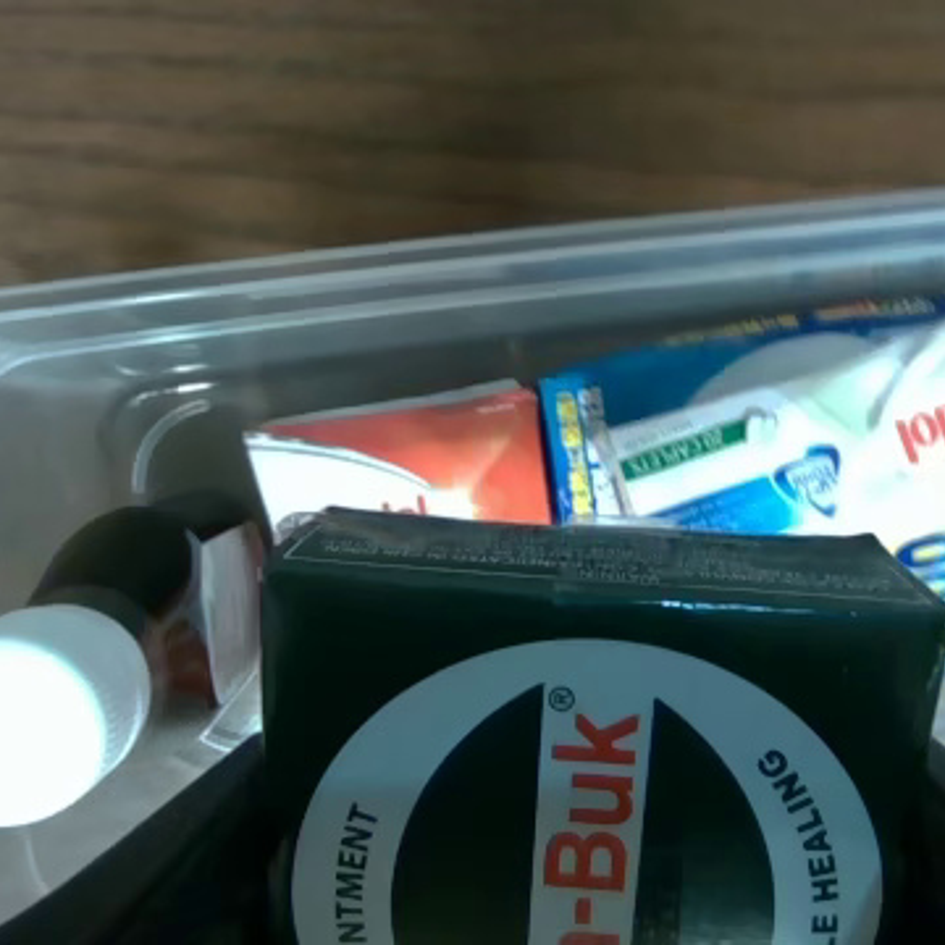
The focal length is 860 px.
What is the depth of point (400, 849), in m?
0.077
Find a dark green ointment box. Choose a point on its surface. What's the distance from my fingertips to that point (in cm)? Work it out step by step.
Where the fingertips would meet: pixel (555, 776), depth ≈ 9.5 cm
Dark green ointment box: pixel (599, 712), depth ≈ 7.4 cm
Forward = object depth - fingertip depth = 7.4 - 9.5 = -2.1 cm
Right of the fingertips ≈ 0.4 cm
Down from the fingertips ≈ -1.3 cm
Straight-line distance = sqrt(forward^2 + right^2 + down^2) = sqrt((-2.1)^2 + 0.4^2 + (-1.3)^2) = 2.5 cm
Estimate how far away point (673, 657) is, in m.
0.073
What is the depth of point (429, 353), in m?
0.240
